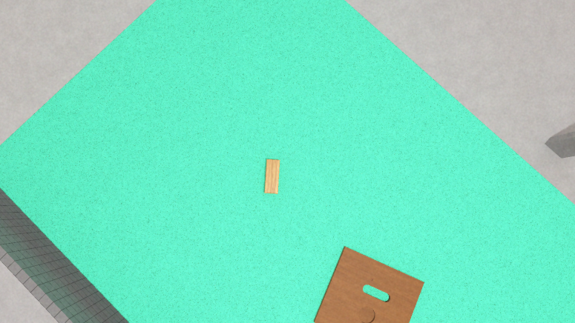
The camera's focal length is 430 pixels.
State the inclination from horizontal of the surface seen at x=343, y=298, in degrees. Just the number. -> 0
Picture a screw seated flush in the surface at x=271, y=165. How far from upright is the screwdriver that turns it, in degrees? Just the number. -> 0
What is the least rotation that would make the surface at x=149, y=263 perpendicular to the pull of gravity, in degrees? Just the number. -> 0
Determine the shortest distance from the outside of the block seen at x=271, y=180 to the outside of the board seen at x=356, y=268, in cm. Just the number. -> 19.9
